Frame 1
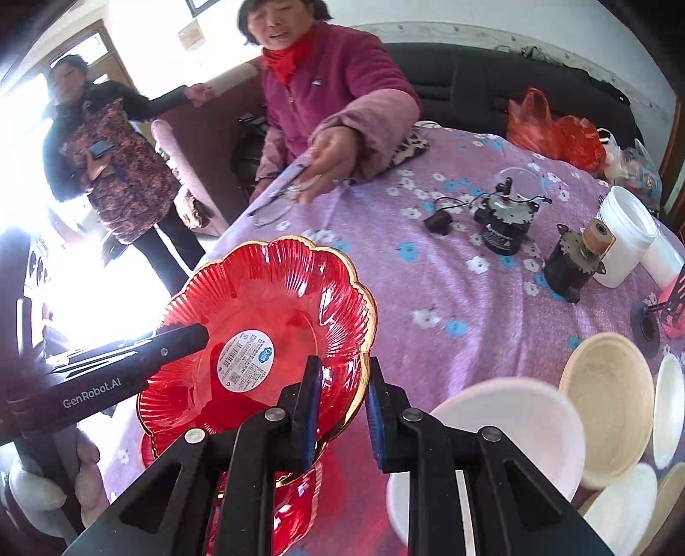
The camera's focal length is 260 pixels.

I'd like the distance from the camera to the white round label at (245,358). Roughly 15.9 centimeters from the viewpoint.
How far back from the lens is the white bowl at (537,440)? 13.8 centimeters, roughly.
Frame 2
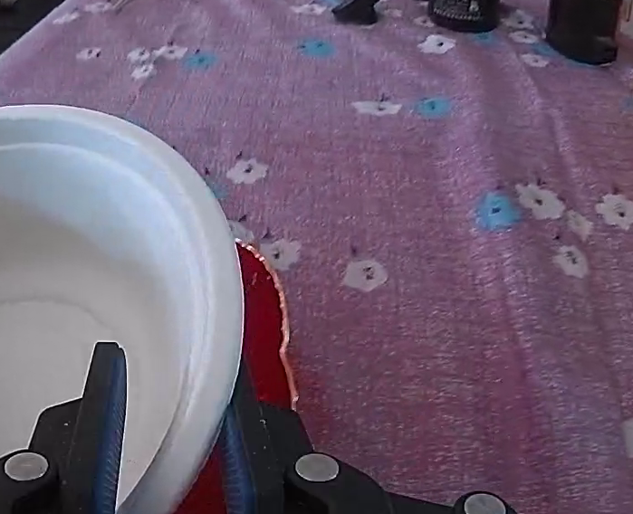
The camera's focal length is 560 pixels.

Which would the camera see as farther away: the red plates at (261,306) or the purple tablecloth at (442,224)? The purple tablecloth is the farther one.
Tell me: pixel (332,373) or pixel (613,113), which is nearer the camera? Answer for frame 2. Pixel (332,373), it seems.
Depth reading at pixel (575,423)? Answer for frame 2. Looks like 18.1 centimeters.
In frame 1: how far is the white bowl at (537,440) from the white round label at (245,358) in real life 23.0 centimeters
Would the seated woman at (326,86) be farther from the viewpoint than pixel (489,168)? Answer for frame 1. yes
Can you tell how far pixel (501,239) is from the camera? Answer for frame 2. I'd say 23.5 centimeters.
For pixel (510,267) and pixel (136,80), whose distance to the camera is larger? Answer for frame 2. Pixel (136,80), I'd say.
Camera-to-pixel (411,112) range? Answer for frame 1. Its depth is about 38.6 centimeters.
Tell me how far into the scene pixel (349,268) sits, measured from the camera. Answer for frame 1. Maybe 14.2 centimeters.
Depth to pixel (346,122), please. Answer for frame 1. 31.7 centimeters or so.
